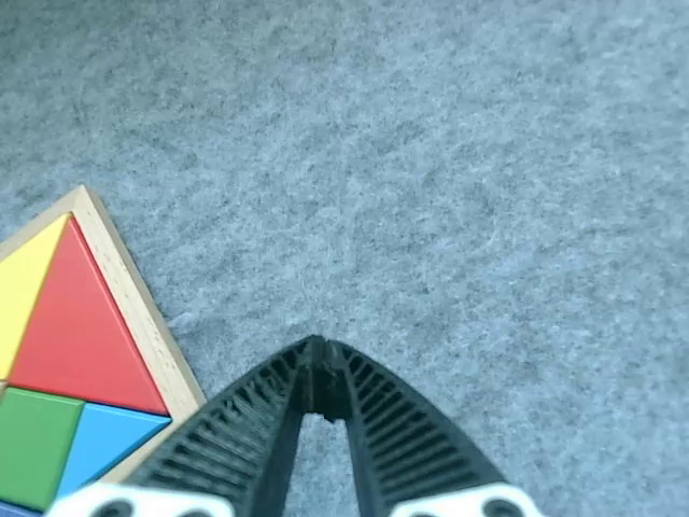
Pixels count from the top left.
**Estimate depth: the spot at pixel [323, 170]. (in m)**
about 0.191 metres

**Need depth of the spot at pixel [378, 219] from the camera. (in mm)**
about 178 millimetres

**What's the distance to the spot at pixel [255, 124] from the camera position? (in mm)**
about 207 millimetres

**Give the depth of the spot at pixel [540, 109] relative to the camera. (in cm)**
about 17.9 centimetres

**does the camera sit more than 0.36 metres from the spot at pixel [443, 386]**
no

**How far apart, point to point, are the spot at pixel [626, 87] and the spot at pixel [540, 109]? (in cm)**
about 2.9 centimetres

